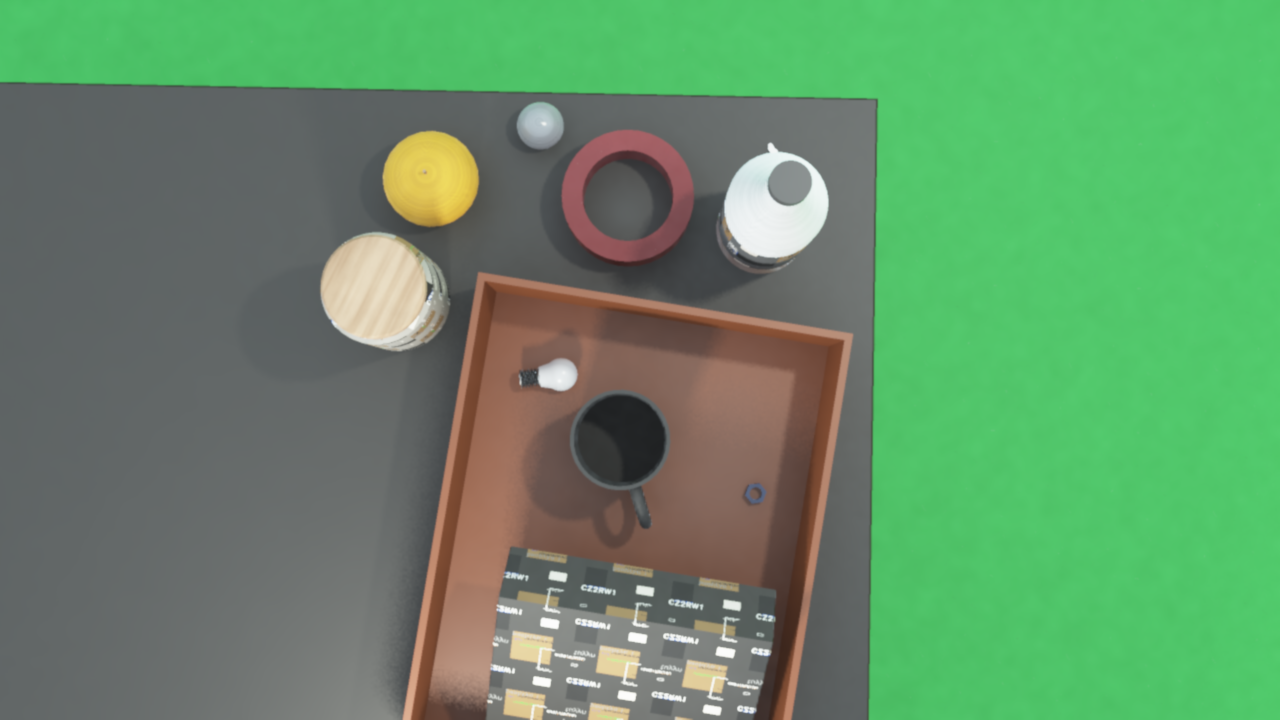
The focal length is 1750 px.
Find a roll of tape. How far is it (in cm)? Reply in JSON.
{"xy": [616, 151], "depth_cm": 145.9}
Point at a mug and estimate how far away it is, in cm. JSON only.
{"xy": [621, 444], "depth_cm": 149.1}
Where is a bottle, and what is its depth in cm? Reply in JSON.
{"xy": [771, 212], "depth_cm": 126.8}
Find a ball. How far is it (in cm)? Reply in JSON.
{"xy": [540, 125], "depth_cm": 146.8}
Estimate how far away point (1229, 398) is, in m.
2.136
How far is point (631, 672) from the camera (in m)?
1.376
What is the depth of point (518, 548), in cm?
138.1
